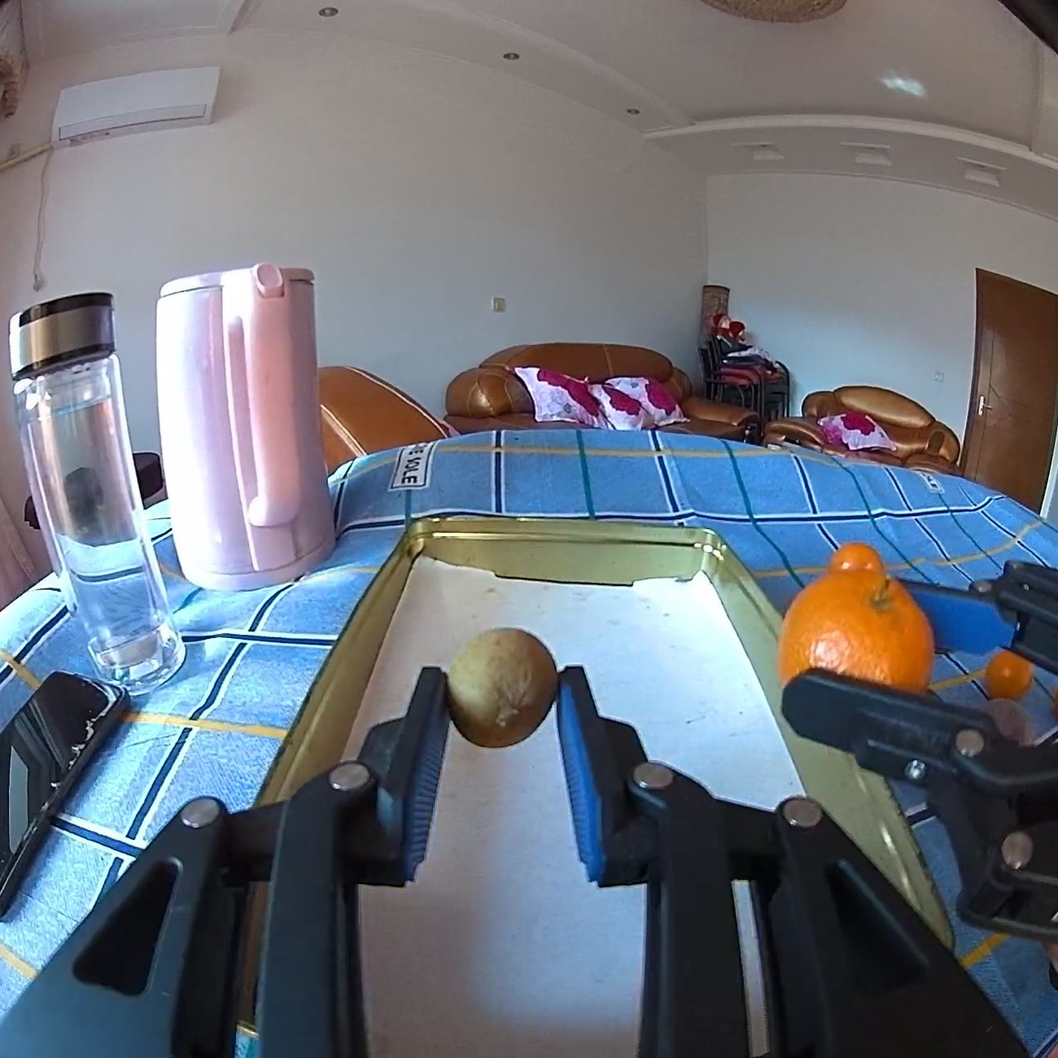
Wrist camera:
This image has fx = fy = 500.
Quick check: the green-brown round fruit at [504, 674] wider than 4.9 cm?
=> Nope.
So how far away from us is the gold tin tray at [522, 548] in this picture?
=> About 316 mm.
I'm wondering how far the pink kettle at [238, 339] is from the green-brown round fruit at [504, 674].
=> That's roughly 256 mm.
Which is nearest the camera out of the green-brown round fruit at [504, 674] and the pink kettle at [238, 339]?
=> The green-brown round fruit, by the look of it.
